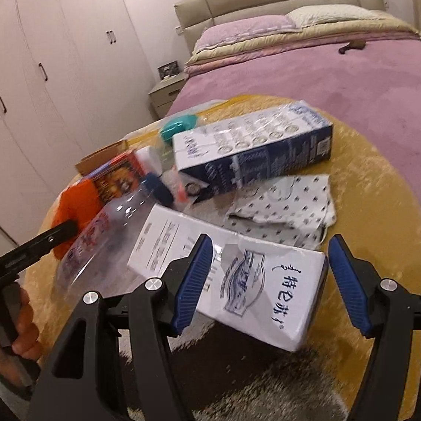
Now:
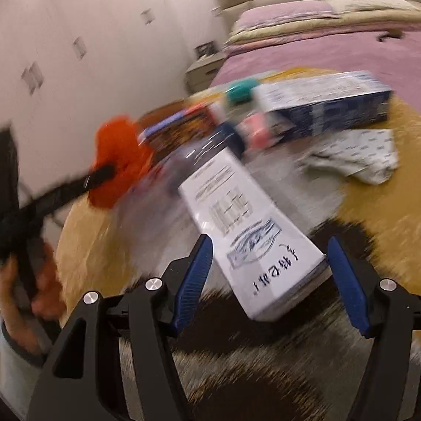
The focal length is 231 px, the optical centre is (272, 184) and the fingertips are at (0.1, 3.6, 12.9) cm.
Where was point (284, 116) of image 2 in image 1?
[195, 175]
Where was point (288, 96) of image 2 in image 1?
[206, 146]
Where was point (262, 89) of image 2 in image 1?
[178, 139]
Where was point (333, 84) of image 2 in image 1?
[262, 123]
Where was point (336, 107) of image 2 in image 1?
[259, 156]
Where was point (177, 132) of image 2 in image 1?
[105, 182]
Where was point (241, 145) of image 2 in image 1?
[170, 198]
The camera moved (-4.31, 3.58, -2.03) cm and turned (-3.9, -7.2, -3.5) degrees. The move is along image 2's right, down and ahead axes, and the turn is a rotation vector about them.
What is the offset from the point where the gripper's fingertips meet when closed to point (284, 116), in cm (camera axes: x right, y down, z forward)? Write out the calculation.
Same point in image 1: (195, 175)
Lens distortion: small
Corrected for the turn = (195, 175) rotated by (3.9, 7.2, 3.5) degrees = (227, 156)
Parallax in x = 227 − 284 = -57 px
Pixels from centre = 227 − 272 = -45 px
Depth = (focal length × move right − pixels from centre × move ahead) ÷ parallax = (231 × (-4.31) − (-45) × (-2.03)) ÷ (-57) = (-995.61 − 91.35) ÷ (-57) = -1086.96 ÷ (-57) = 19.1 cm
Right of the camera ≈ 1.0 cm
Down from the camera ≈ -5.8 cm
Offset = (right, down, depth) − fingertips = (1.0, -5.8, 19.1) − (0.1, 3.6, 12.9) = (0.9, -9.4, 6.2) cm
Between the fingers? no
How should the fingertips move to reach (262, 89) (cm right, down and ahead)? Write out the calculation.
Same point in image 1: (178, 139)
Lens distortion: too large to triangulate
Depth by eye ≈ 20.8 cm
Right of the camera ≈ -1.0 cm
Down from the camera ≈ -9.1 cm
Offset = (right, down, depth) − fingertips = (-1.0, -9.1, 20.8) − (0.1, 3.6, 12.9) = (-1.1, -12.7, 7.9) cm
Between the fingers? no
